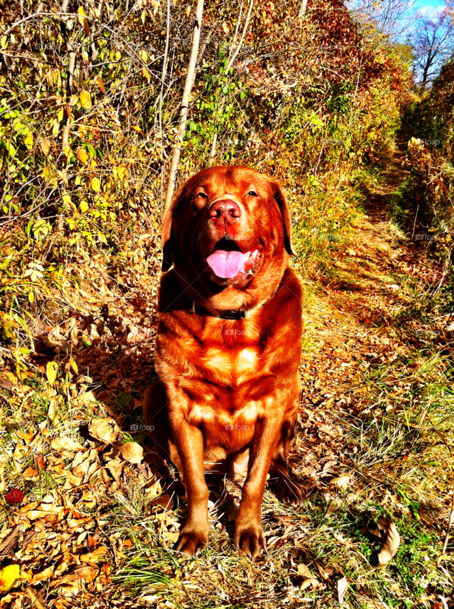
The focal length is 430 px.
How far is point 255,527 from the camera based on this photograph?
2252 mm

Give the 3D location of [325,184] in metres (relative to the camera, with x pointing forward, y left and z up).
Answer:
(6.36, -1.46, 1.78)

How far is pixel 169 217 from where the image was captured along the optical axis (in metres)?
2.50

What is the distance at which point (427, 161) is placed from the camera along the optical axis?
6.42m

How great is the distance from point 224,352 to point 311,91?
18.5 feet

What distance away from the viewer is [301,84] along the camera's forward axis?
5.80 meters

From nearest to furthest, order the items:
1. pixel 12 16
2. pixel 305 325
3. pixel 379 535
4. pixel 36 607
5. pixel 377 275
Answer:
1. pixel 36 607
2. pixel 379 535
3. pixel 12 16
4. pixel 305 325
5. pixel 377 275

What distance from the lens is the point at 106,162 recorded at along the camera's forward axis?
12.1ft

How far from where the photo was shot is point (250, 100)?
5.57 meters

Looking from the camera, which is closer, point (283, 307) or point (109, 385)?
point (283, 307)

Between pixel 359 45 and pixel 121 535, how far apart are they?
8.04 meters

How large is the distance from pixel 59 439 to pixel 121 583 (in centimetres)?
92

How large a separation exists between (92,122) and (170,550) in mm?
3103

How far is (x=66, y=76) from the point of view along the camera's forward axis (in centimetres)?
340

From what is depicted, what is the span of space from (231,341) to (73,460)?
1.20 m

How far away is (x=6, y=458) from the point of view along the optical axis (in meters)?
2.40

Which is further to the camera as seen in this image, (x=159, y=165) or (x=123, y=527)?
(x=159, y=165)

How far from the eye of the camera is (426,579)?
79.4 inches

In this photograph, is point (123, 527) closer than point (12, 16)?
Yes

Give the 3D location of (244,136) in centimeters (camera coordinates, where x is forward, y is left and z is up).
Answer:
(553, -23, 217)

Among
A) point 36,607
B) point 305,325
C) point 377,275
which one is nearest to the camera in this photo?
point 36,607

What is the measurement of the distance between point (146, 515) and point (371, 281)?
3.73 m

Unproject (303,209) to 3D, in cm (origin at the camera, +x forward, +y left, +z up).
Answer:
(535, -96, 119)
